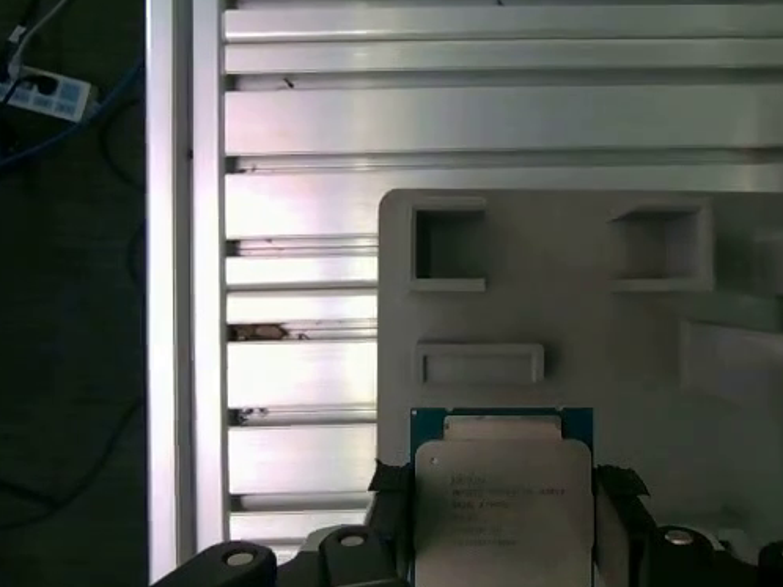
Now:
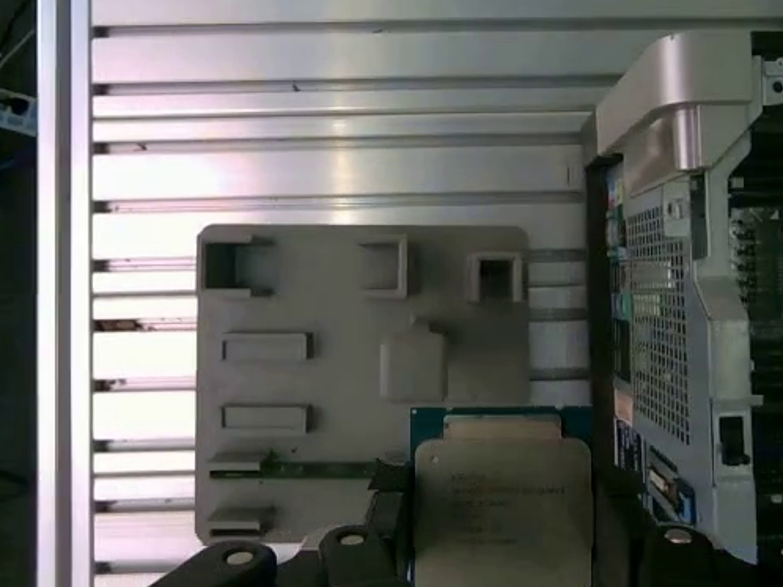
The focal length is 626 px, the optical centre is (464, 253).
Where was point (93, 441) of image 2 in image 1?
[227, 495]
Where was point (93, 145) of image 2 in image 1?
[224, 80]
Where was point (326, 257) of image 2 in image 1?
[558, 235]
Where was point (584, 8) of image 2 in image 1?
out of view
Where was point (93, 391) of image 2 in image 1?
[227, 423]
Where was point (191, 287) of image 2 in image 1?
[360, 277]
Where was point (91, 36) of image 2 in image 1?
out of view
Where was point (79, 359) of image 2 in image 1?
[207, 378]
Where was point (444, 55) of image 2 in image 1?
out of view
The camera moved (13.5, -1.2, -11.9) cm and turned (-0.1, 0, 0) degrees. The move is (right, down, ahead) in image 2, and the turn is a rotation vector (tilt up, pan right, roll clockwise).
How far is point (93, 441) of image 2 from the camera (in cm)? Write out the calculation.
In image 1: (227, 495)
Lens distortion: small
Corrected for the turn = (227, 495) rotated by (0.1, 0, 0) degrees = (227, 494)
Disparity in x = 227 - 93 = 134 px
Pixels from centre = 227 - 464 = -237 px
Depth = (focal length * move right - pixels from centre * move ahead) / disparity = (626 * 13.5 - (-237) * (-11.9)) / 134 = (8451 - 2820.3) / 134 = 5630.7 / 134 = 42.0 cm
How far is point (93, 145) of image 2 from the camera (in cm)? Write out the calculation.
In image 1: (224, 80)
Lens distortion: small
Corrected for the turn = (224, 80) rotated by (0.1, 0, 0) degrees = (224, 79)
Disparity in x = 224 - 93 = 131 px
Pixels from centre = 224 - 464 = -240 px
Depth = (focal length * move right - pixels from centre * move ahead) / disparity = (626 * 13.5 - (-240) * (-11.9)) / 131 = (8451 - 2856) / 131 = 5595 / 131 = 42.7 cm
